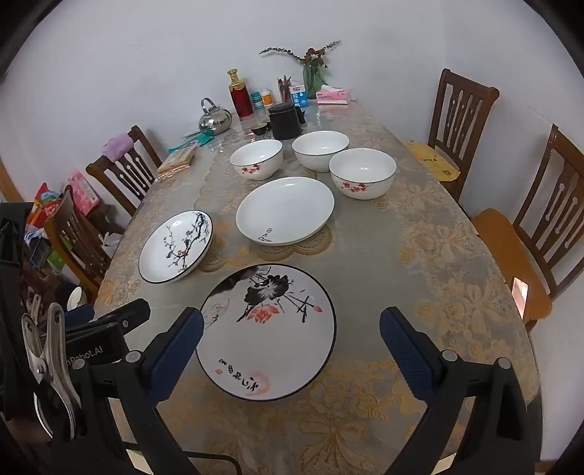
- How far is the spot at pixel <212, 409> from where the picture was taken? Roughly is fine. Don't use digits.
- twenty-two centimetres
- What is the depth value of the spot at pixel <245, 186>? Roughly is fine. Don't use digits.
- fifty-one centimetres
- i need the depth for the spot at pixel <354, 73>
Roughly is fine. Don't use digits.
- eighty-nine centimetres
